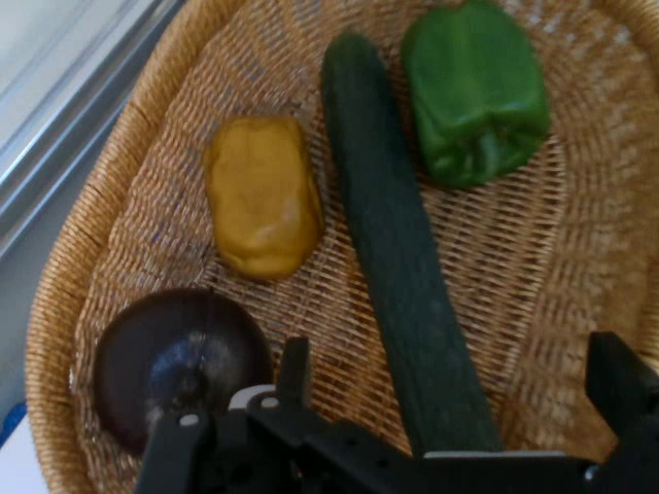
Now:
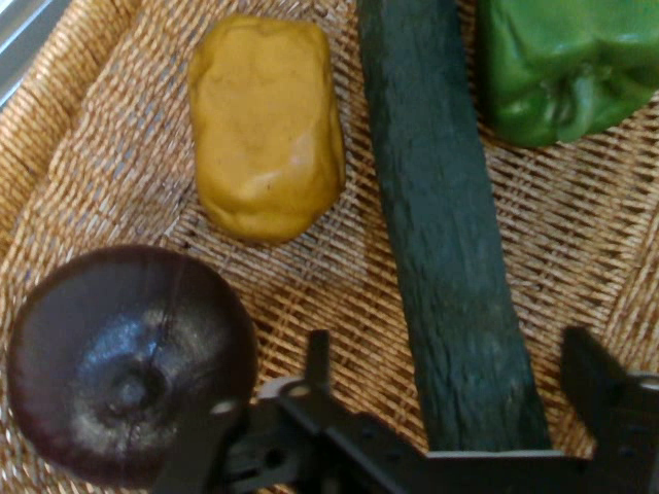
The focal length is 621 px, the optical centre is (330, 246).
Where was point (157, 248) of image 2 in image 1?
[191, 290]
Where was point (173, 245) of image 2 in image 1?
[201, 289]
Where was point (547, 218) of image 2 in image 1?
[480, 239]
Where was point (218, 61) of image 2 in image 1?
[224, 151]
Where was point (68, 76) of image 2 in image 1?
[119, 174]
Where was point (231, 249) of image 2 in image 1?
[245, 288]
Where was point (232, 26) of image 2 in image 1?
[231, 125]
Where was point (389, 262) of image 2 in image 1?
[365, 285]
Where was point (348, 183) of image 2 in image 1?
[329, 229]
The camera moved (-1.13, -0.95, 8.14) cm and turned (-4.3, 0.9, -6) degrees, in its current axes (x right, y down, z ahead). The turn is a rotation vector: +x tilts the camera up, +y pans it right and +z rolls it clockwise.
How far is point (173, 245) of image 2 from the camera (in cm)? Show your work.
Same point in image 1: (201, 289)
Lens distortion: small
Corrected for the turn = (201, 289) rotated by (4.3, -0.9, 6) degrees = (190, 228)
Disparity in x = 190 − 173 = 17 px
Pixels from centre = 190 − 330 = -140 px
Depth = (focal length × move right − pixels from centre × move ahead) / disparity = (621 × (-1.13) − (-140) × 8.14) / 17 = (-701.73 − (-1139.6)) / 17 = 437.87 / 17 = 25.8 cm
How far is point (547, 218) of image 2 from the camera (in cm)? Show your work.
Same point in image 1: (480, 239)
Lens distortion: small
Corrected for the turn = (480, 239) rotated by (4.3, -0.9, 6) degrees = (472, 208)
Disparity in x = 472 − 547 = -75 px
Pixels from centre = 472 − 330 = 142 px
Depth = (focal length × move right − pixels from centre × move ahead) / disparity = (621 × (-1.13) − 142 × 8.14) / (-75) = (-701.73 − 1155.88) / (-75) = -1857.61 / (-75) = 24.8 cm
